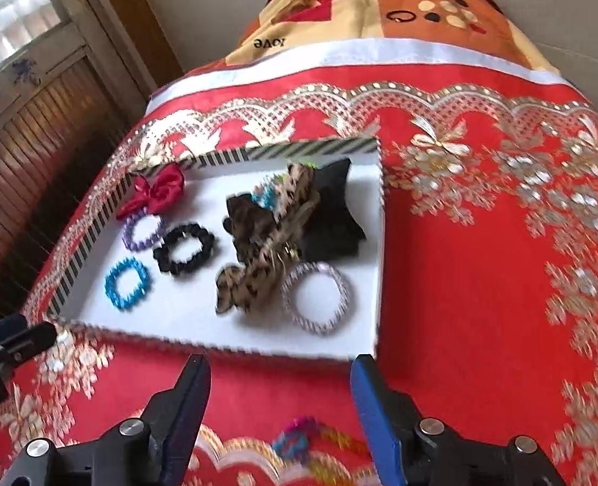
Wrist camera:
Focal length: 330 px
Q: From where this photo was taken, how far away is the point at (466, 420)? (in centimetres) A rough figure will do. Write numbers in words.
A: seventeen centimetres
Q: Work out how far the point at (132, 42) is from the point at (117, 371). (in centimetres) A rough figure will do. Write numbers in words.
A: seventy-eight centimetres
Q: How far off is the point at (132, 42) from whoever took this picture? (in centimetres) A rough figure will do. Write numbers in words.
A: sixty-four centimetres
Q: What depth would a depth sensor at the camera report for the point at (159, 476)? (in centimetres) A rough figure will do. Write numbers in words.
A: six centimetres
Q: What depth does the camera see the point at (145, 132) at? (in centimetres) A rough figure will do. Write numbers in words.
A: fifty centimetres
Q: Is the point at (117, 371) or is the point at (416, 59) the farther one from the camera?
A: the point at (416, 59)
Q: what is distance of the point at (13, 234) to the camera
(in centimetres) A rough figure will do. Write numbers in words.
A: forty-four centimetres
